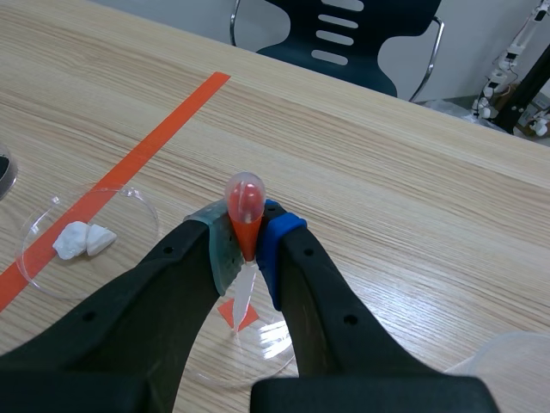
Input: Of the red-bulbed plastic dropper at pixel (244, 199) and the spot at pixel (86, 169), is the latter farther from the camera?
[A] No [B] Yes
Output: B
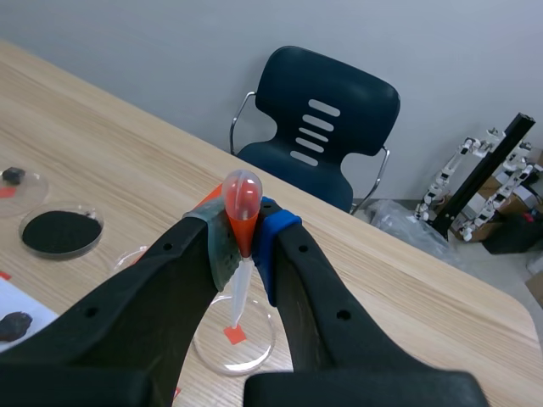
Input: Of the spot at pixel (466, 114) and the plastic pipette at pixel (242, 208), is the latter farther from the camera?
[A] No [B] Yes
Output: A
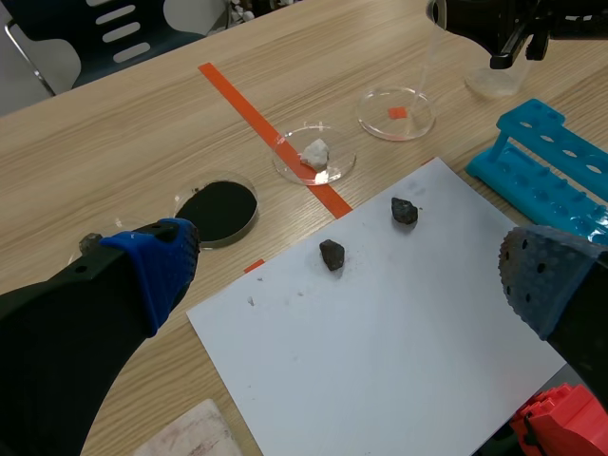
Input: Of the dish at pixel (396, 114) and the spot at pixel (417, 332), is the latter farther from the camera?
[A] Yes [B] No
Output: B
